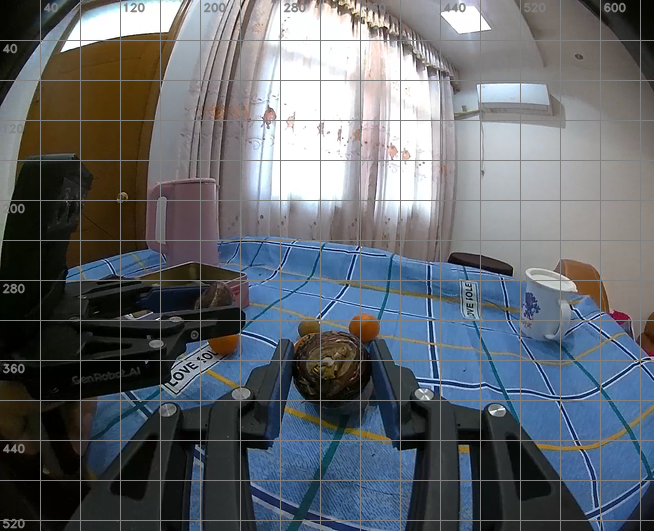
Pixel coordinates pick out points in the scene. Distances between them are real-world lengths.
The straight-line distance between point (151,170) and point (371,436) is 52.3 in.
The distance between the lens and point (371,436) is 6.2 in.
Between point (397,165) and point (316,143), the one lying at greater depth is point (397,165).
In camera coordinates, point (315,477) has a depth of 4.8 in.
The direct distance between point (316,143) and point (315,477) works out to 59.6 in.
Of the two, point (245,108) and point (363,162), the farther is point (363,162).
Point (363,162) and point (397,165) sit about 16.9 in from each other.
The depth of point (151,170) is 35.2 in.
